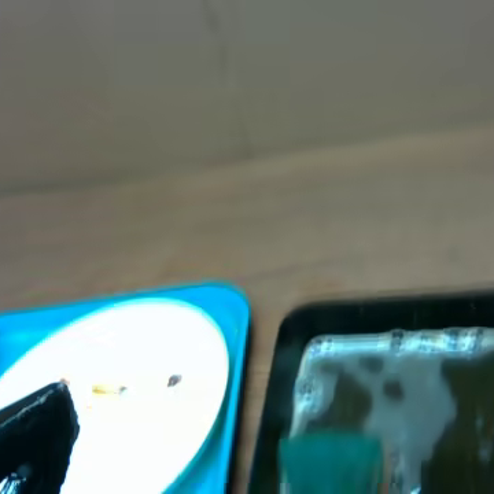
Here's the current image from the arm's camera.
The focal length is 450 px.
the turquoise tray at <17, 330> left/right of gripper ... left
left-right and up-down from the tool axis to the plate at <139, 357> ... left: 4.6 in; down: 6.0 in
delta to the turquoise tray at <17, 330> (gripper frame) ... left: 10.0 in; down: 6.8 in; forward: 10.6 in
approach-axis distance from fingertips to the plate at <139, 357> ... 8.2 in
